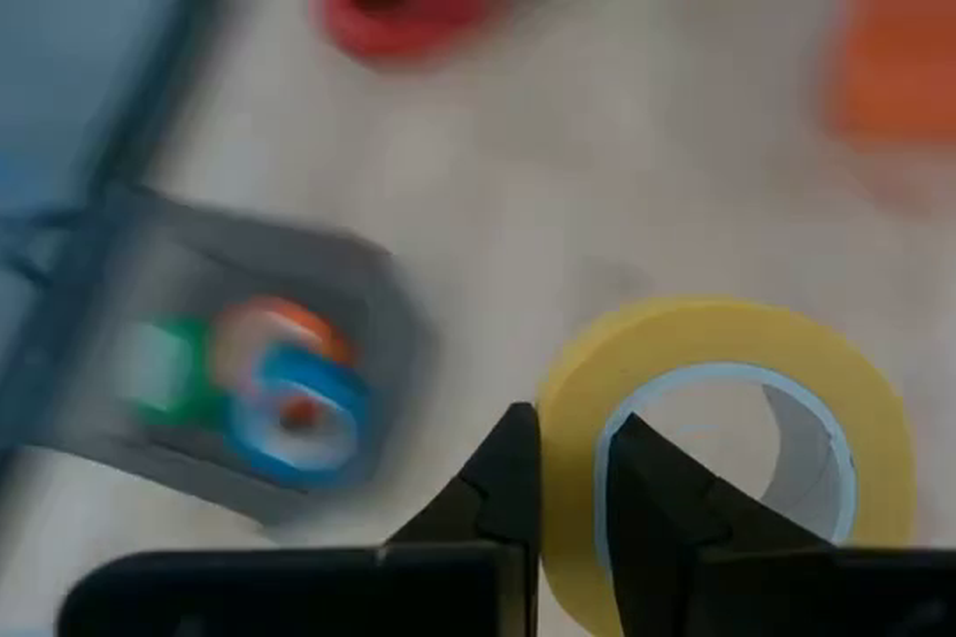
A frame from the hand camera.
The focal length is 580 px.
How wide is the blue tape roll @ (307, 460), so I know how far to open the claw? Answer in a sentence.
Answer: The span of the blue tape roll @ (307, 460) from edge to edge is 64 millimetres.
In this picture, how far from the camera is the blue tape roll @ (307, 460)? Answer in a sentence.
Answer: From the lens, the blue tape roll @ (307, 460) is about 288 millimetres away.
How far into the scene is the yellow tape roll @ (666, 335), counting from the camera? Answer in a sentence.
Answer: The yellow tape roll @ (666, 335) appears at a camera distance of 97 millimetres.
